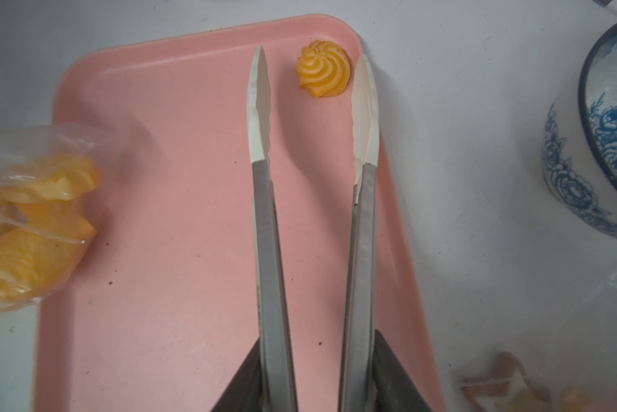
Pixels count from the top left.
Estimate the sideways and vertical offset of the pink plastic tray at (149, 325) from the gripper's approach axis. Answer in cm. Move 9.5 centimetres left and 3.0 centimetres down.
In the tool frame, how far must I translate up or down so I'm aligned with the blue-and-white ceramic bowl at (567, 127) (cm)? It's 7.3 centimetres up in the gripper's frame.
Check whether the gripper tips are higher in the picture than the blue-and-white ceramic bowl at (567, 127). No.
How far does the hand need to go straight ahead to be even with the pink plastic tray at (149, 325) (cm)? Something like 3.3 centimetres.
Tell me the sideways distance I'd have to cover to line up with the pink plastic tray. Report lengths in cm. Estimate: 9.5 centimetres left.
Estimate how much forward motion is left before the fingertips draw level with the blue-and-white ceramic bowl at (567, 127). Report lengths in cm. The blue-and-white ceramic bowl: 6.2 centimetres.
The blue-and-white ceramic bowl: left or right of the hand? Should be right.
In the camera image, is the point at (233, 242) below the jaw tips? No.
